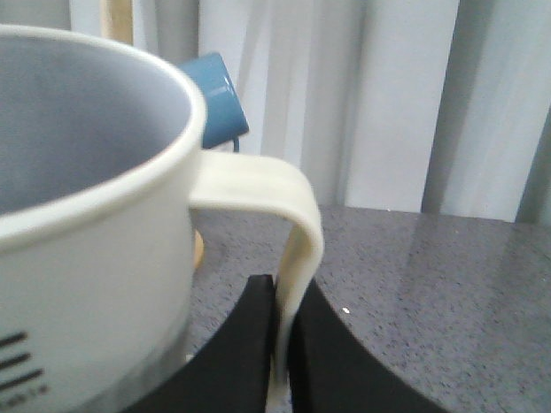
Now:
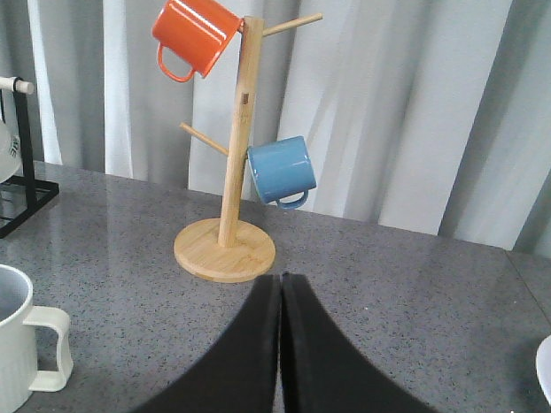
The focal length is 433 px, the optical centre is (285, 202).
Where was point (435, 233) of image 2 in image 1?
[418, 210]
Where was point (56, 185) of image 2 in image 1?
out of view
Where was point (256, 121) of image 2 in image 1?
hidden
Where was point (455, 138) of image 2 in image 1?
[432, 73]
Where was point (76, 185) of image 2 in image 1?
out of view
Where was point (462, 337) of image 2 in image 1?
[494, 335]
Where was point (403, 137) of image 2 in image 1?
[364, 81]
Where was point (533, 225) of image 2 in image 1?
[534, 187]
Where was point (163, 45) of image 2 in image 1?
out of view
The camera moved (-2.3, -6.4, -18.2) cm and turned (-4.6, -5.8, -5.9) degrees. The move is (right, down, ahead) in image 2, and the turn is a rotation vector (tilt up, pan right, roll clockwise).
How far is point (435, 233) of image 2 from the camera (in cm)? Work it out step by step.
Match in image 1: (418, 210)
Lens distortion: small
Without the rotation = (418, 210) rotated by (4.6, 5.8, 5.9) degrees = (468, 191)
Shift in y = 191 - 233 = -42 px
Pixels from centre = 191 - 202 = -11 px
Depth = (focal length × move down - pixels from centre × move ahead) / shift = (433 × (-6.4) - (-11) × (-18.2)) / (-42) = (-2771.2 - 200.2) / (-42) = -2971.4 / (-42) = 70.7 cm
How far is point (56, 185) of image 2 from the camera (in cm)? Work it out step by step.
Match in image 1: out of view, so can't triangulate
Depth ≈ 62.4 cm
